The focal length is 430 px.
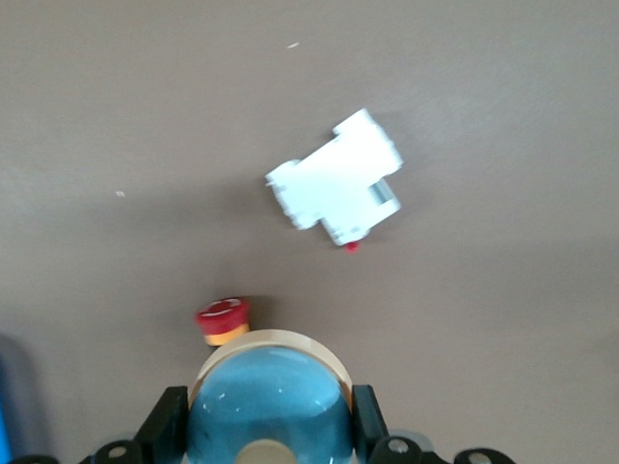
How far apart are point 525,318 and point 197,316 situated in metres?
0.240

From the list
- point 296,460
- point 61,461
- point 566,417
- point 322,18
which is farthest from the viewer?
point 61,461

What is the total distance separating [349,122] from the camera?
27.2 cm

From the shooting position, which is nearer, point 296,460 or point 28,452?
point 296,460

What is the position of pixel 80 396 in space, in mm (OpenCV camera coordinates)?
(-195, 140, 355)

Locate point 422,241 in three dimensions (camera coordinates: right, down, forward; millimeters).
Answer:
(81, 7, 314)

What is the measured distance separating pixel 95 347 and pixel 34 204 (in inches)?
4.89

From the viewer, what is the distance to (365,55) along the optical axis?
0.297 meters

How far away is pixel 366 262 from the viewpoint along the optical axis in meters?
0.320

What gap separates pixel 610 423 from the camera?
32.5 centimetres

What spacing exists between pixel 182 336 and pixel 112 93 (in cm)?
19.1

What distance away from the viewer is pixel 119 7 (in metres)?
0.303

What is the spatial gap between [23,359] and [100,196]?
161 millimetres

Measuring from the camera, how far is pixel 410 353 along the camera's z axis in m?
0.328

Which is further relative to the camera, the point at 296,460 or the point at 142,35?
the point at 142,35

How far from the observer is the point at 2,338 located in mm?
351

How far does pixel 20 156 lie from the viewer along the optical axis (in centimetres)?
32.5

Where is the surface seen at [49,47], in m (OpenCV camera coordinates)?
(-0.189, -0.135, 0.311)

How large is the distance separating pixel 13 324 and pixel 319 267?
261 millimetres

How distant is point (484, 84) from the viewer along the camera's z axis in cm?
29.5

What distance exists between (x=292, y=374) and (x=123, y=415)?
0.940ft

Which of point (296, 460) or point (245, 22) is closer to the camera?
point (296, 460)

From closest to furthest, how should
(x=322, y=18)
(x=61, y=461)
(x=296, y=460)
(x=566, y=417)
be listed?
(x=296, y=460) < (x=322, y=18) < (x=566, y=417) < (x=61, y=461)
